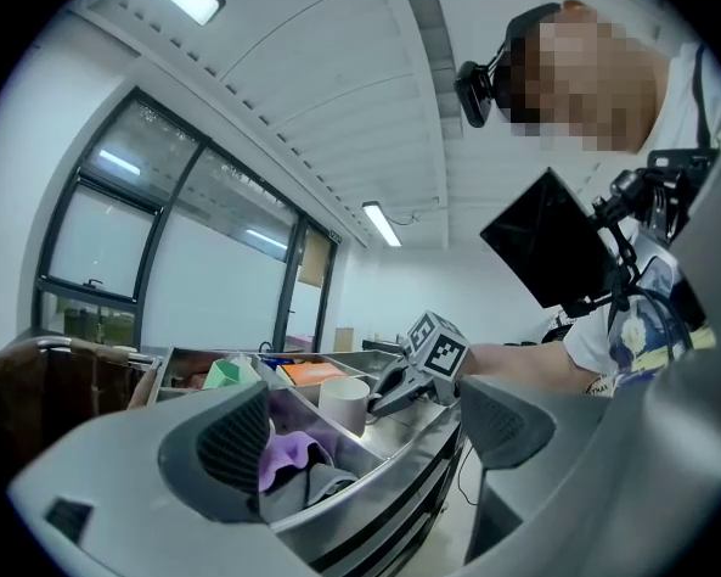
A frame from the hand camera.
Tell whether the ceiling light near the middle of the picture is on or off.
The ceiling light is on.
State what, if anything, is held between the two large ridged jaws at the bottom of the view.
Nothing is gripped between the two large jaws, which are apart.
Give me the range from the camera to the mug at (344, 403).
0.25 metres.
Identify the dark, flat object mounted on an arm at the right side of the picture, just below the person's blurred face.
It looks like a black screen or tablet held by a mounting arm.
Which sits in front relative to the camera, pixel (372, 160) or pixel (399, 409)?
Pixel (399, 409).
